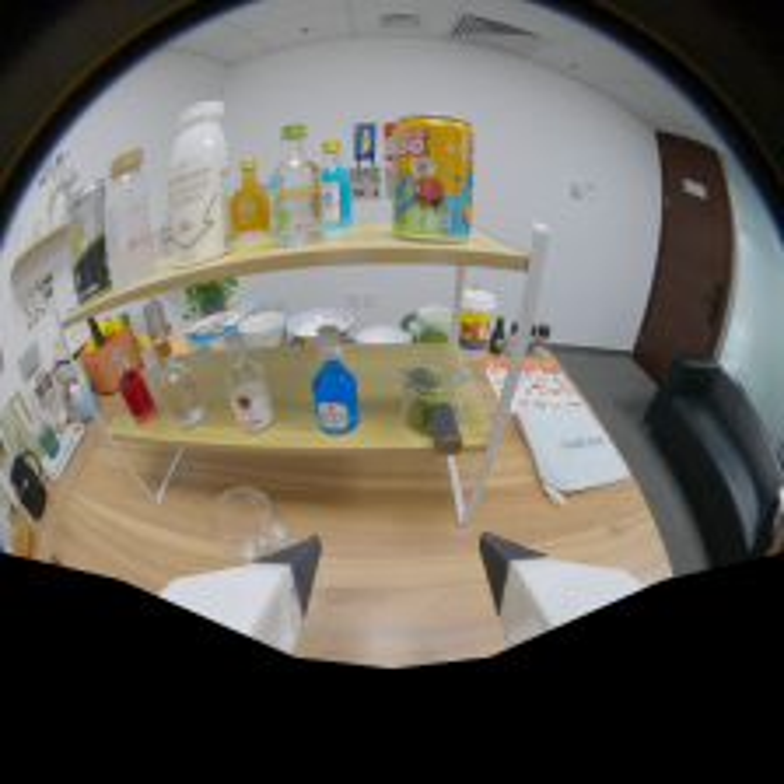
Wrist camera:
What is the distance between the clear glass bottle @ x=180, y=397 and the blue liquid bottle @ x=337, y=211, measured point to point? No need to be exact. Roughly 241 millimetres.
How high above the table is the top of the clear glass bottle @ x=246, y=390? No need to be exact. Its top is 233 millimetres up.
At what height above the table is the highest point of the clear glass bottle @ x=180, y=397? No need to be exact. Its top is 236 millimetres up.
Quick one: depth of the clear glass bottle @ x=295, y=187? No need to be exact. Approximately 159 millimetres.
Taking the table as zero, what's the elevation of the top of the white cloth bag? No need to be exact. Its top is 22 millimetres up.
